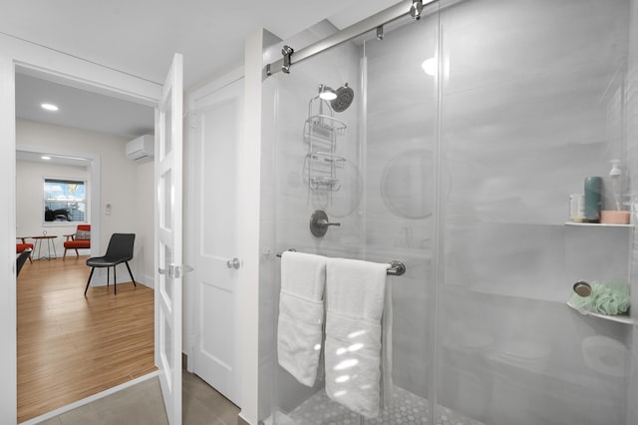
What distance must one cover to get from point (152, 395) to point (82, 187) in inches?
312

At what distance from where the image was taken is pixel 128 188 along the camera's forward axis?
484cm

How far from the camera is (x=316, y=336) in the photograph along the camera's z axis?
1.27 meters

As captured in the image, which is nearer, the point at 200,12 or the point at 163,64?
the point at 200,12

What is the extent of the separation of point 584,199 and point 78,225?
9.31m

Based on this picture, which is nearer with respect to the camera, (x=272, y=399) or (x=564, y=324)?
(x=564, y=324)

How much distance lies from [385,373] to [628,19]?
1.49 m

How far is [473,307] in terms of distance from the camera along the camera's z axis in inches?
50.1

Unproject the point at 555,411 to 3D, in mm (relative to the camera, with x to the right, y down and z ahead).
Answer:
(927, 778, 1133)

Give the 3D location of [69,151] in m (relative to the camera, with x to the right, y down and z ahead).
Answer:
(-3.66, -0.90, 4.25)

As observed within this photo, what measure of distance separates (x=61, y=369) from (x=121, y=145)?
12.0 feet

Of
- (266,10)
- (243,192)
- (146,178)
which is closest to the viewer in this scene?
(266,10)

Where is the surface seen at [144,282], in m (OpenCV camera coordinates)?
(-2.81, 1.13, 4.64)

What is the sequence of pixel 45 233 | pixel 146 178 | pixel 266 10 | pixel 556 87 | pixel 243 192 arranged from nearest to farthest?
pixel 556 87, pixel 266 10, pixel 243 192, pixel 146 178, pixel 45 233

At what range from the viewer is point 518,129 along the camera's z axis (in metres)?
1.17

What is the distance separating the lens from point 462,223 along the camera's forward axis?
4.09ft

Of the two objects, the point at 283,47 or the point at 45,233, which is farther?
the point at 45,233

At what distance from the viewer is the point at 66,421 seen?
1672 millimetres

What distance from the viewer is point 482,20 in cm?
120

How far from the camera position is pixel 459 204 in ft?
4.03

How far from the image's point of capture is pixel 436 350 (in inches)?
47.6

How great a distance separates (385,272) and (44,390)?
246cm

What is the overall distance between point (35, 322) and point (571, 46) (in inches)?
186
